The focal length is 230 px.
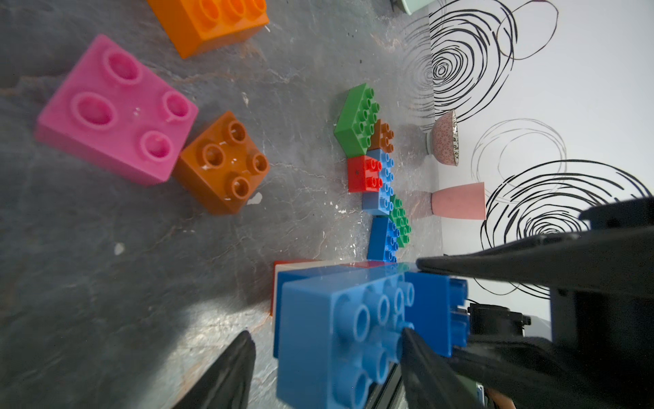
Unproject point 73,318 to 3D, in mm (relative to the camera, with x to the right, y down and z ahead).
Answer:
(-81, 34, 74)

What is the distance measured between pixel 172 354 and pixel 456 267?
0.128 m

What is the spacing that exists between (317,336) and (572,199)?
2.475ft

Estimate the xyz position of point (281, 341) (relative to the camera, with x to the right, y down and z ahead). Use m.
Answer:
(-0.012, 0.036, 0.066)

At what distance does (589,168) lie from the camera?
51.5cm

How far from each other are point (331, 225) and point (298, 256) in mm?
47

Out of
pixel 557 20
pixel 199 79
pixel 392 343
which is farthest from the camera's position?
pixel 557 20

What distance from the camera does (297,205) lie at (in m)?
0.163

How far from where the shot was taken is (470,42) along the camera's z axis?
0.624 meters

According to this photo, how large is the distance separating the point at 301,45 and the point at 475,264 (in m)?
0.179

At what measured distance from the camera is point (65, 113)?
2.43 inches

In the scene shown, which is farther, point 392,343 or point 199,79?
point 199,79

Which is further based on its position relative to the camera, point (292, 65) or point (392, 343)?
point (292, 65)

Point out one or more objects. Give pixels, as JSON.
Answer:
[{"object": "white brick", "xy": [297, 268]}]

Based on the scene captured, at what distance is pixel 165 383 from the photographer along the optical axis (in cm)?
9.3

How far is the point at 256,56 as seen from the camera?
14.0cm

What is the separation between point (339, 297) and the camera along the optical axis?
6.3 cm

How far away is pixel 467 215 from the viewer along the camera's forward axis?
0.503 meters
